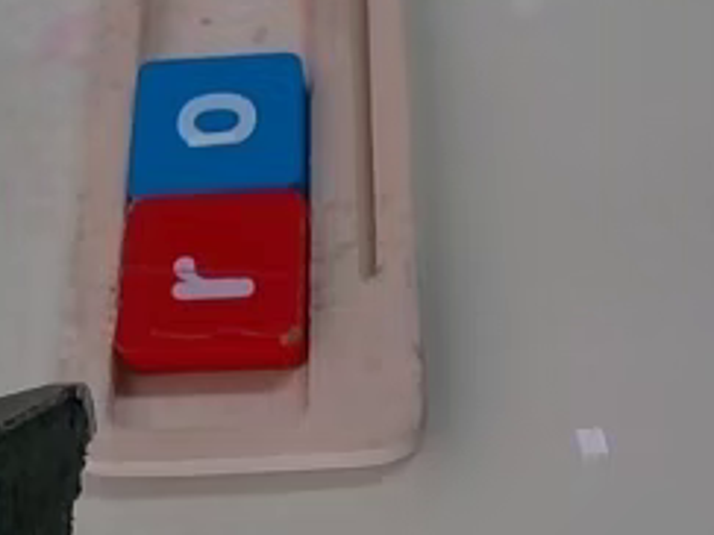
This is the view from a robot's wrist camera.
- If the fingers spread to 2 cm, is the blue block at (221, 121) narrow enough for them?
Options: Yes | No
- No
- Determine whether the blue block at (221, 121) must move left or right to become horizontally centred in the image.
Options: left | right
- right
